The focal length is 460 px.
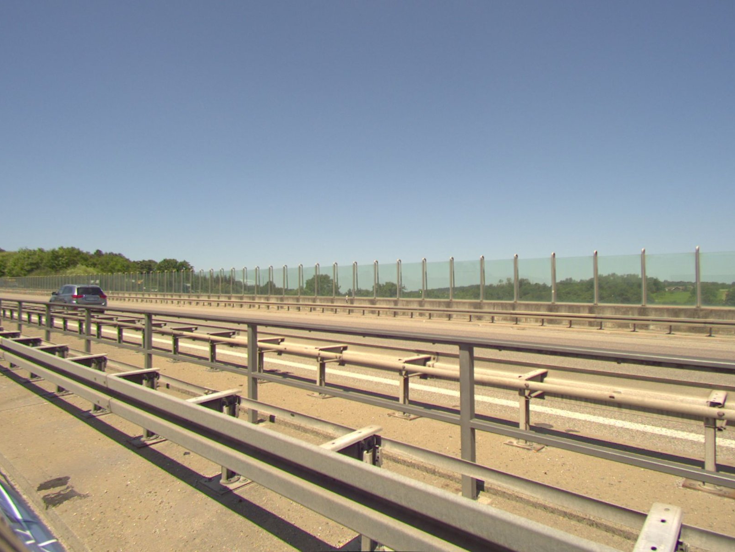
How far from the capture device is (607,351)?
12730mm

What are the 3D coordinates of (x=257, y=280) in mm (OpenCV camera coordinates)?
(-9684, 396, 40399)

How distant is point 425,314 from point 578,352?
15618mm

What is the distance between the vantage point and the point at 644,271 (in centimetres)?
2019

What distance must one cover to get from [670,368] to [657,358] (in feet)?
5.93

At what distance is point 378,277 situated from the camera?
101ft

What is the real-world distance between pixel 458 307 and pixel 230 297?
24386 millimetres

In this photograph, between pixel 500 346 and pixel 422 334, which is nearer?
pixel 500 346

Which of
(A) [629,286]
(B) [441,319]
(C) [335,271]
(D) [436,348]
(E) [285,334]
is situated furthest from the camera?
(C) [335,271]

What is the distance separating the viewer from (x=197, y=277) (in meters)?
47.3

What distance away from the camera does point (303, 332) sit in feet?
57.0

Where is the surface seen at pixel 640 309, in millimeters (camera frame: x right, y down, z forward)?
(12080, 1449, 20157)

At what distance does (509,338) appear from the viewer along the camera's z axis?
1662 cm

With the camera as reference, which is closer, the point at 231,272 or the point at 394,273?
the point at 394,273

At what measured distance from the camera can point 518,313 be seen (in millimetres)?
22617

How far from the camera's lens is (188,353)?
31.4 feet

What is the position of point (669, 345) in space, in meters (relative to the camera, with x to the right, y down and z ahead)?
(10.28, 2.29, 15.49)

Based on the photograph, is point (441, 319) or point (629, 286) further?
point (441, 319)

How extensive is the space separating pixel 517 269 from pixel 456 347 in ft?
41.5

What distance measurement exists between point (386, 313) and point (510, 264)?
904cm

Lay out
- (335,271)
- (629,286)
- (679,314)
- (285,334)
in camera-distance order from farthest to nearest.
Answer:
(335,271)
(629,286)
(679,314)
(285,334)

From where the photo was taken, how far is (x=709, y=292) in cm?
1859

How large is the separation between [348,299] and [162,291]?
31498mm
